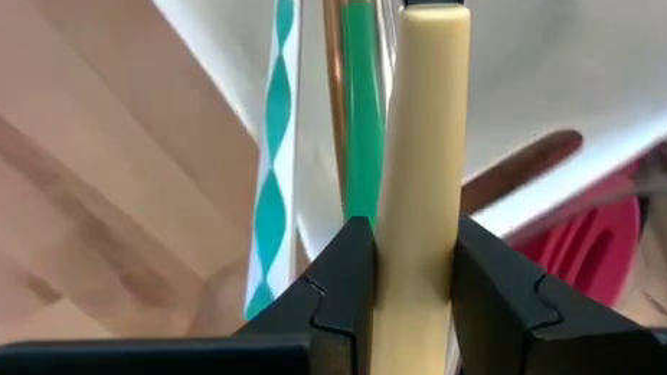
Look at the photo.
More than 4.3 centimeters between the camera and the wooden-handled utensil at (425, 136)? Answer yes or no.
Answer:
yes
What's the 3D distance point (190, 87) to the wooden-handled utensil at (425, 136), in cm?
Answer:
Looks like 14.8 centimeters.
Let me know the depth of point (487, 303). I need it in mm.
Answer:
Around 78 millimeters.
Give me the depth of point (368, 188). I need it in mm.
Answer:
Roughly 117 millimeters.
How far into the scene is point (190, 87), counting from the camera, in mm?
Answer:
The depth is 203 millimeters.
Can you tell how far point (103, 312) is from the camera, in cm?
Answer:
Its depth is about 24.8 centimeters.
